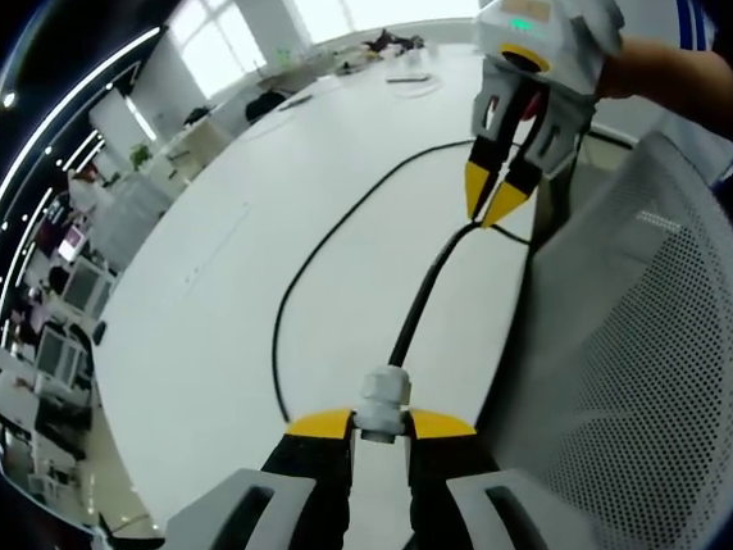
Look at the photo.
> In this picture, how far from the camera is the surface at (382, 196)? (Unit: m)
0.453m.
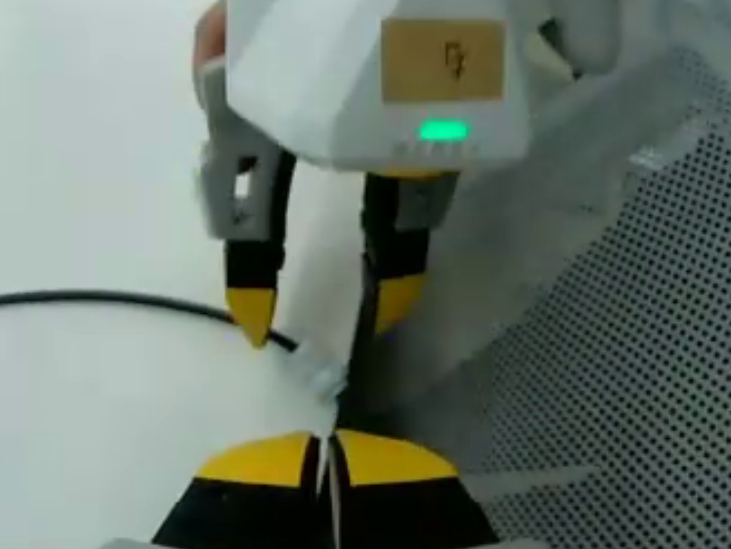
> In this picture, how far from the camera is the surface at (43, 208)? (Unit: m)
0.258m.
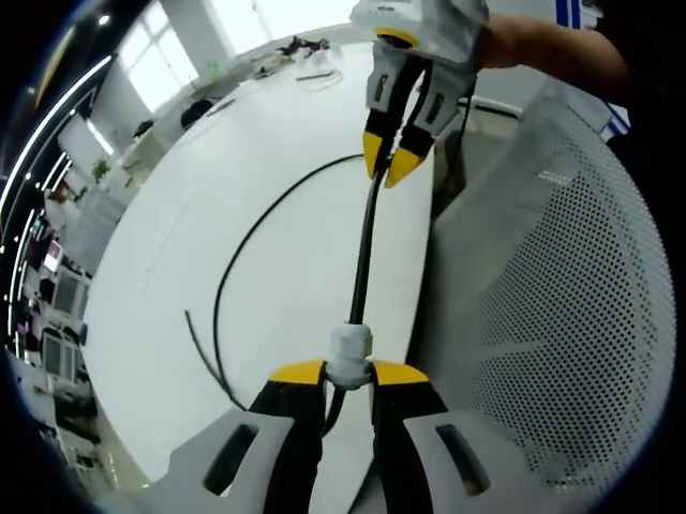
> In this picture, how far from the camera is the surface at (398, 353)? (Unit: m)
0.237m.
